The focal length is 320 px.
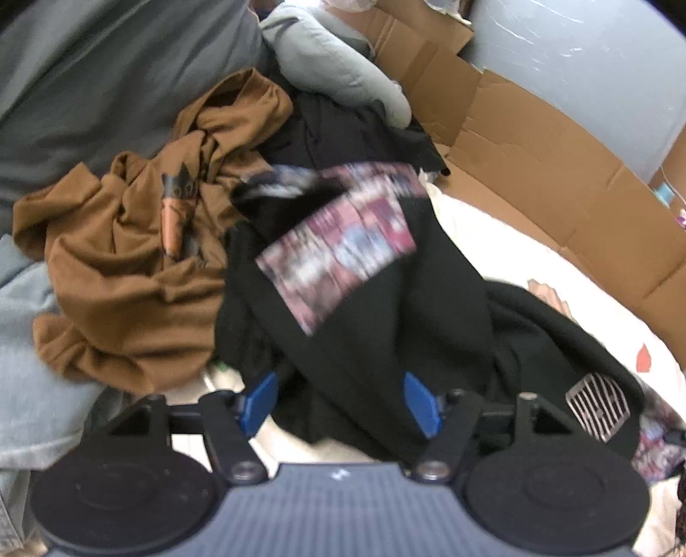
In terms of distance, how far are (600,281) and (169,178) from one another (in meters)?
0.71

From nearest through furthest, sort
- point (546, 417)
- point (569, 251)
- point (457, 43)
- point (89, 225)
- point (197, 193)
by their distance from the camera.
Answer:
1. point (546, 417)
2. point (89, 225)
3. point (197, 193)
4. point (457, 43)
5. point (569, 251)

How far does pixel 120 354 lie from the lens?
186 mm

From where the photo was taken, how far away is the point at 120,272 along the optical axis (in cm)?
19.9

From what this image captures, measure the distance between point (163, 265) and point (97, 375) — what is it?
112 mm

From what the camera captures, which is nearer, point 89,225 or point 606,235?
point 89,225

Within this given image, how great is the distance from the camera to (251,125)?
0.30 m

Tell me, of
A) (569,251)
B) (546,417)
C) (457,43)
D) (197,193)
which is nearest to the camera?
(546,417)

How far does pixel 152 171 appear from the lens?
260 mm

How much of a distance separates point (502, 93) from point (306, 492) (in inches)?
23.27

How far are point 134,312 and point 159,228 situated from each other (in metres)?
0.11

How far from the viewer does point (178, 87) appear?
0.864 ft

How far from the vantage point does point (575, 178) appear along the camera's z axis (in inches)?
16.14

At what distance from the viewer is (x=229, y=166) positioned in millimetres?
301

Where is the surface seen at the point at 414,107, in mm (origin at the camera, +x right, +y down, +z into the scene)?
(141, -367, 513)

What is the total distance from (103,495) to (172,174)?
0.958ft

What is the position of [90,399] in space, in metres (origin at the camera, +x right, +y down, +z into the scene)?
(-0.179, 0.071, 0.166)

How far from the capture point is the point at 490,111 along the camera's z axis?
0.44 m

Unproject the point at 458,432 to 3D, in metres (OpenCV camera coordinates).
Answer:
(0.030, 0.034, 0.072)

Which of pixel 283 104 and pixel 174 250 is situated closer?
pixel 174 250

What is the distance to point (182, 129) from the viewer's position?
0.955 feet

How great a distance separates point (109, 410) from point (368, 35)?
650mm

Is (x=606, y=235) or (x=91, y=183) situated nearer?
(x=91, y=183)
